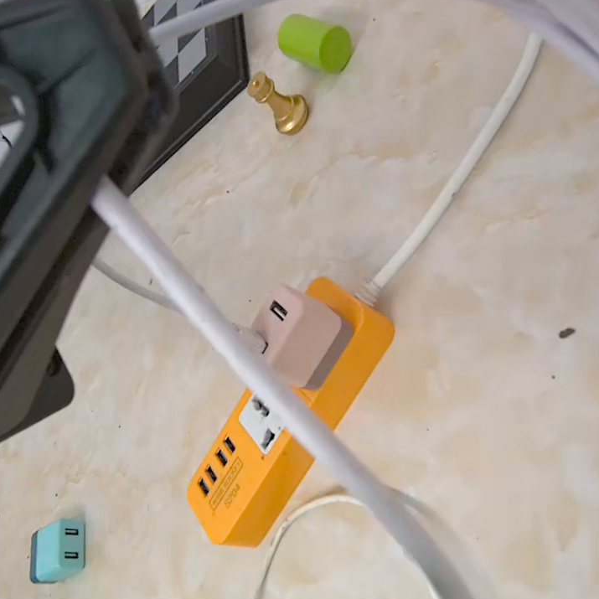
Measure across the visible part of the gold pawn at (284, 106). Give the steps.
Actual size ~ 4.8 cm
Edges: (259, 73), (302, 128)
Size in pixels = sqrt((302 - 259)**2 + (128 - 73)**2) = 70 px
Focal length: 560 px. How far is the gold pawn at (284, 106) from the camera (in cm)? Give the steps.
Depth = focal length * actual size / size in pixels = 560 * 4.8 / 70 = 38.4 cm
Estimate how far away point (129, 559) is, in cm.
43.6
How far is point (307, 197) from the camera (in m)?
0.401
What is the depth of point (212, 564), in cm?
37.3
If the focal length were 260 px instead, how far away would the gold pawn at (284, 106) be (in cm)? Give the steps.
Depth = focal length * actual size / size in pixels = 260 * 4.8 / 70 = 17.8 cm
